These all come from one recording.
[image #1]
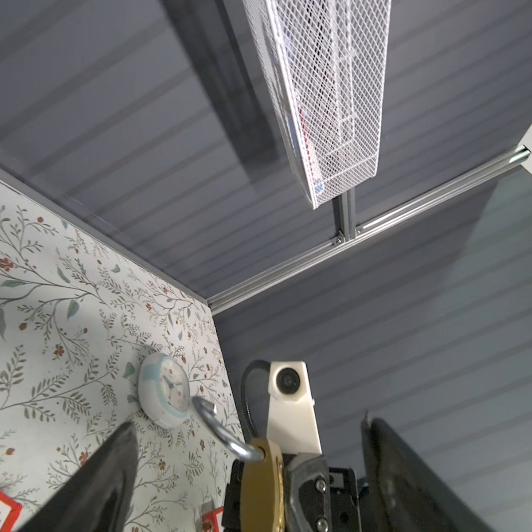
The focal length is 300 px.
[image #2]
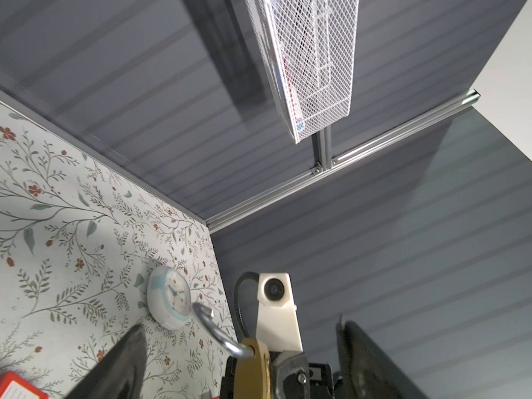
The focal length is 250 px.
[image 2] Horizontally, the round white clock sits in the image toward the left.
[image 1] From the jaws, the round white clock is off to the left as seen in the photo.
